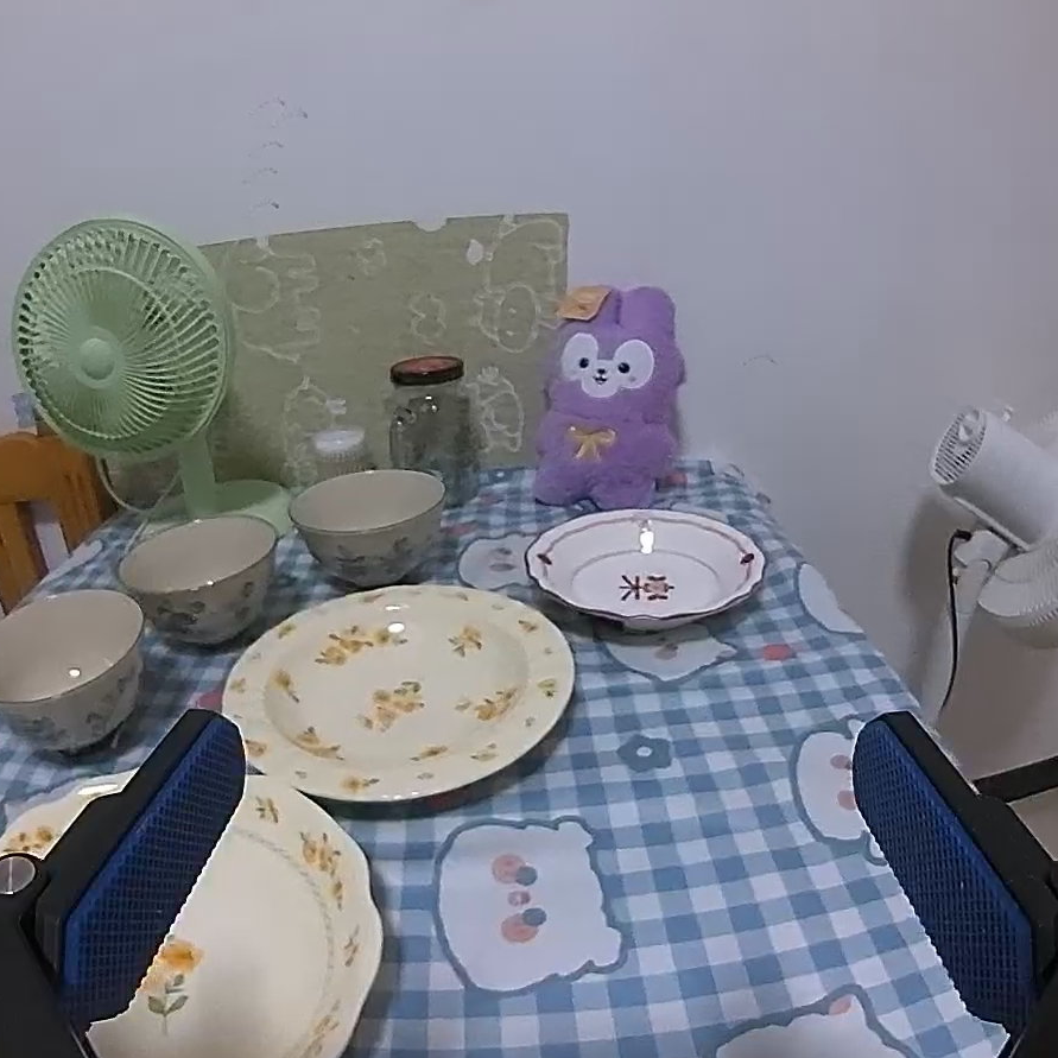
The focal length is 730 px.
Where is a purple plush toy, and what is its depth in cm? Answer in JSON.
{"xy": [603, 439], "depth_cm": 66.9}
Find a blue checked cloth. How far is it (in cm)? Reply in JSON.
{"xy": [762, 992], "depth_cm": 23.9}
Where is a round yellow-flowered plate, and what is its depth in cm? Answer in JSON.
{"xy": [399, 691], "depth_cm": 43.6}
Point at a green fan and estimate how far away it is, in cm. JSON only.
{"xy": [122, 316], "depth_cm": 49.2}
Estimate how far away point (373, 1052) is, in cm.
21.9
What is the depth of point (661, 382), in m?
0.68
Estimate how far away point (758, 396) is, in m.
0.79
